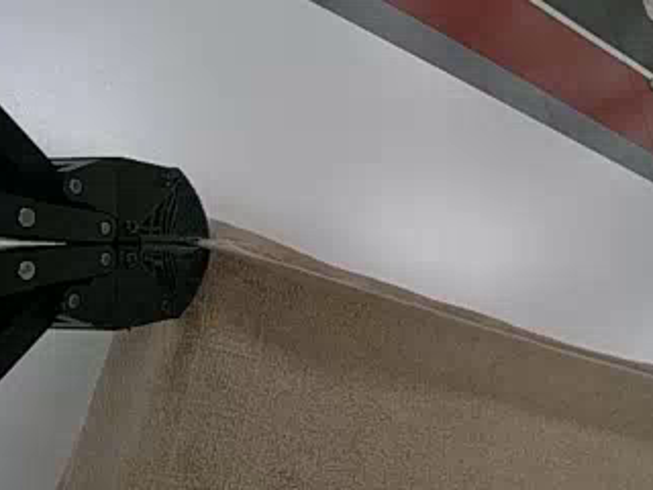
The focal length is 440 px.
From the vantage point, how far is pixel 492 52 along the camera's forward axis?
84.00 inches

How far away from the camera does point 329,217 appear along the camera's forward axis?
31.5cm

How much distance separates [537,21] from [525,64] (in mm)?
541

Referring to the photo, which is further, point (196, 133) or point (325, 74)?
point (325, 74)

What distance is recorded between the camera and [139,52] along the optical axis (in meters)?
0.312

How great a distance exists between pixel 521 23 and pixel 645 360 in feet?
8.511

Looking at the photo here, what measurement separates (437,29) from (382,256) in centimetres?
202.1

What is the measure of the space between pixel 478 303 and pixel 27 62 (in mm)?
341

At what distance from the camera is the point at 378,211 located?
334 mm

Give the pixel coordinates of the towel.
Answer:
(382, 376)

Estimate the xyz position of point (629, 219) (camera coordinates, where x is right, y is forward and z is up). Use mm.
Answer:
(330, 456, 28)

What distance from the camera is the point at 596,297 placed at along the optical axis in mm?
387

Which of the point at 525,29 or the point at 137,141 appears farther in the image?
the point at 525,29

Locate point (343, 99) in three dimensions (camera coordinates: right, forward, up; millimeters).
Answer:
(15, 366, 121)

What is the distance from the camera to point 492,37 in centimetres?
219.6

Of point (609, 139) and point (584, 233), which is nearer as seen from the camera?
point (584, 233)

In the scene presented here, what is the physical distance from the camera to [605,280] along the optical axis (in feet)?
1.313

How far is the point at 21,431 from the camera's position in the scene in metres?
0.243
